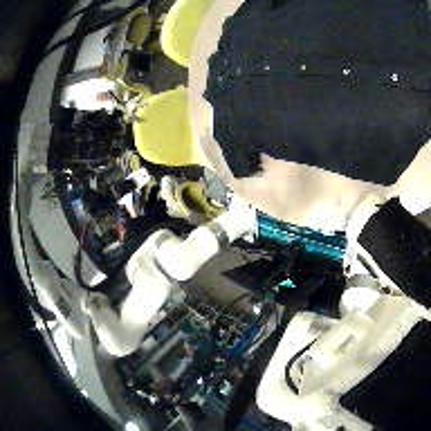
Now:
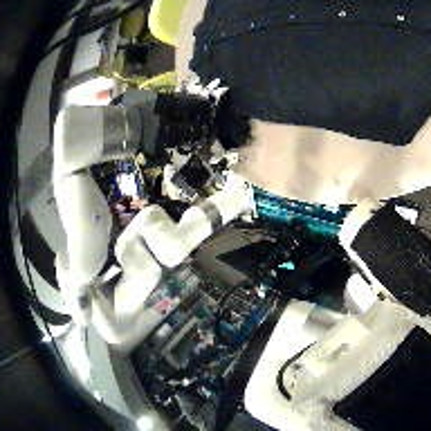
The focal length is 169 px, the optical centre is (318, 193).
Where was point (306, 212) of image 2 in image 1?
[305, 235]
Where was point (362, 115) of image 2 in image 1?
[357, 158]
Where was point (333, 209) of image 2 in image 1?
[330, 234]
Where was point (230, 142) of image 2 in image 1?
[239, 172]
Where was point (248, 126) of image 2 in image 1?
[258, 160]
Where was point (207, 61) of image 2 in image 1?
[221, 95]
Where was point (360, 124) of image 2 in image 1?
[355, 165]
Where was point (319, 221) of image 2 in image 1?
[317, 243]
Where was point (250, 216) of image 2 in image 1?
[252, 237]
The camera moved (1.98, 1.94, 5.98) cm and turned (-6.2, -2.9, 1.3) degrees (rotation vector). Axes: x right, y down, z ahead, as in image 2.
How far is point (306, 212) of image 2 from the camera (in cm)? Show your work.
In image 1: (305, 235)
Lens distortion: small
With the camera's turn undone = (305, 235) rotated by (6.2, 2.9, -1.3) degrees = (314, 216)
Disparity in x = 314 − 306 = 8 px, too small to triangulate
Depth ≈ 47.7 cm
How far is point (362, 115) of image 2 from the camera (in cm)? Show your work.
In image 1: (357, 158)
Lens distortion: too large to triangulate
Depth ≈ 25.1 cm
